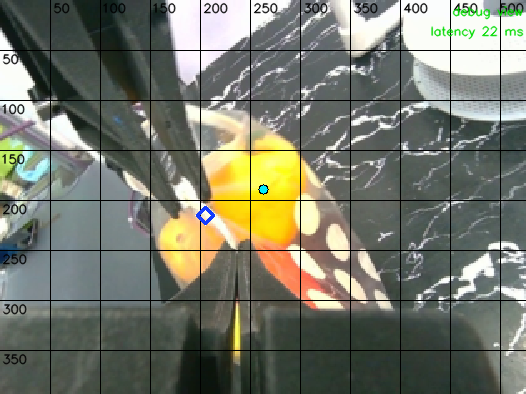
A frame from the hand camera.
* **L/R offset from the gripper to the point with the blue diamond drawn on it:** Left: 0.6 inches.
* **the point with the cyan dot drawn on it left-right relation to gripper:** Right.
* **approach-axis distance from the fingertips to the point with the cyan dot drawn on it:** 2.3 inches.
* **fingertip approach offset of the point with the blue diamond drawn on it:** 0.6 inches.
